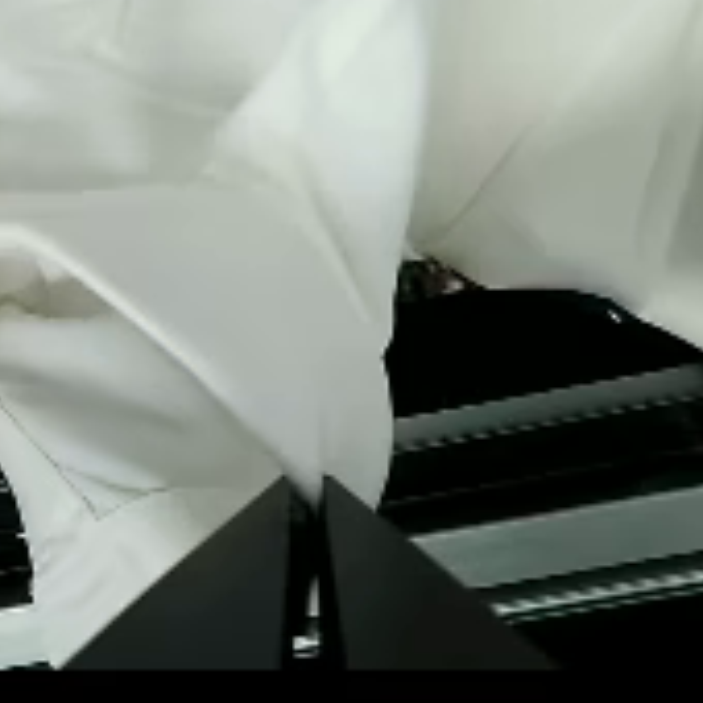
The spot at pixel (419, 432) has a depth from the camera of 32.3 centimeters.
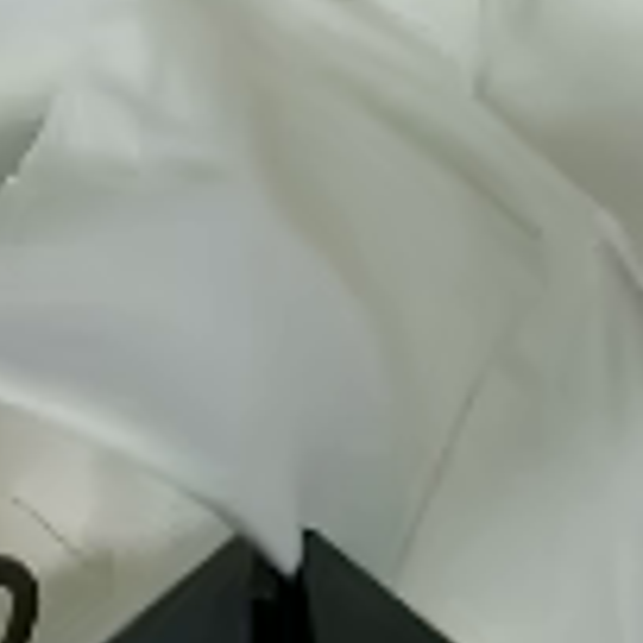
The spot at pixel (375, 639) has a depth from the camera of 15.8 centimeters.
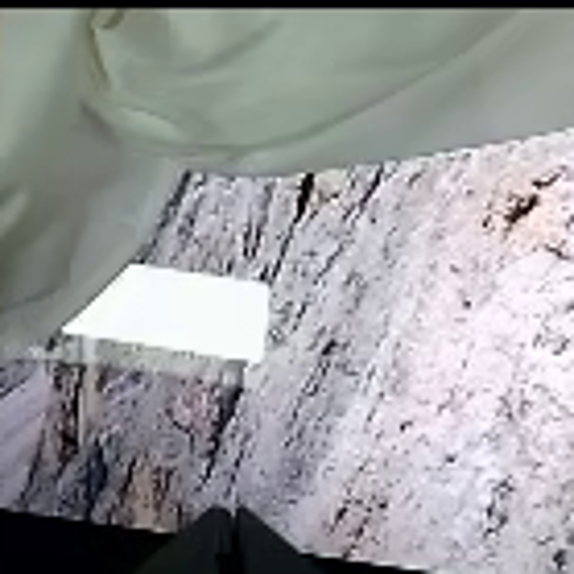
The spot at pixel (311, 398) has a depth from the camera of 40.5 centimeters.
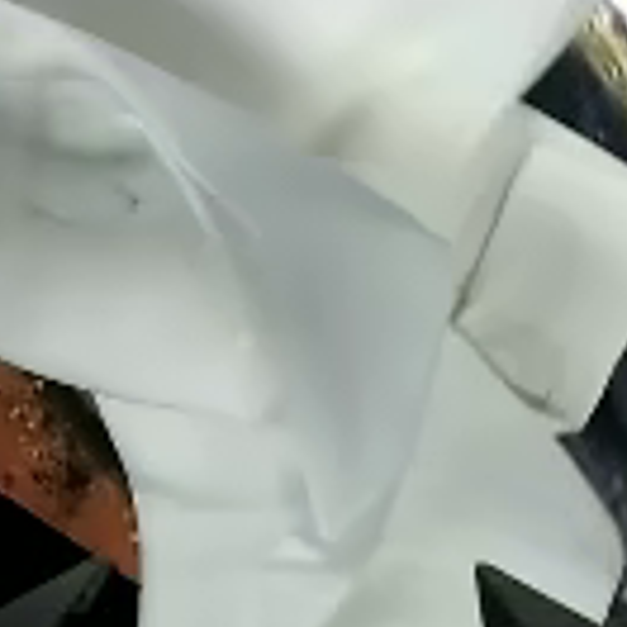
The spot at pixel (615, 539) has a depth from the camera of 37.2 centimeters.
